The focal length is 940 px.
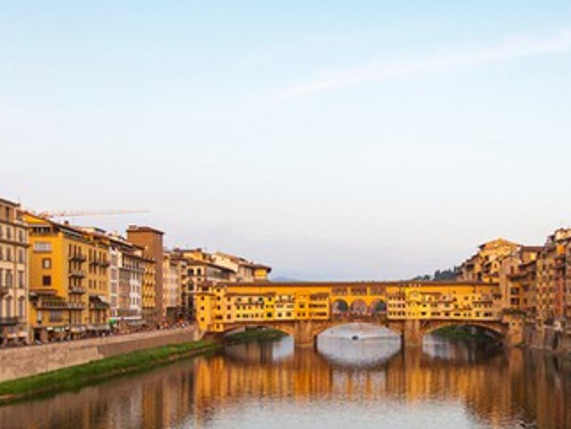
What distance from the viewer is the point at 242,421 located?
179 feet

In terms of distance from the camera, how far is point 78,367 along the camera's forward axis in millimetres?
79534

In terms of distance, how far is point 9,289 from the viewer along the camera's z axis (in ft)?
264

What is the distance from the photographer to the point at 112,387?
238 ft

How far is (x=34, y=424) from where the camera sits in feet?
167

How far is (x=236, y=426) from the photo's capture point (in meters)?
52.1

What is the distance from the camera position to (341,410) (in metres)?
60.4

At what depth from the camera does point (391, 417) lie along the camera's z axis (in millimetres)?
56588

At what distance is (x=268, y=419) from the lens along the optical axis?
5561 cm
